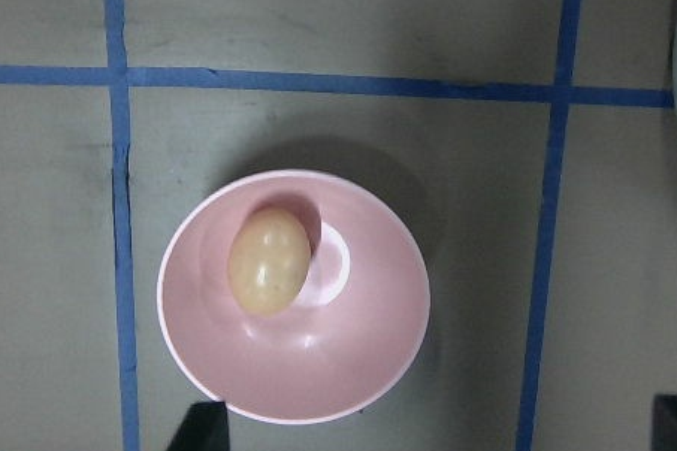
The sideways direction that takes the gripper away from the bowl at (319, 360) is right.
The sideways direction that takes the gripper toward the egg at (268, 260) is left.
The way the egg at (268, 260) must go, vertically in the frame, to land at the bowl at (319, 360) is down.
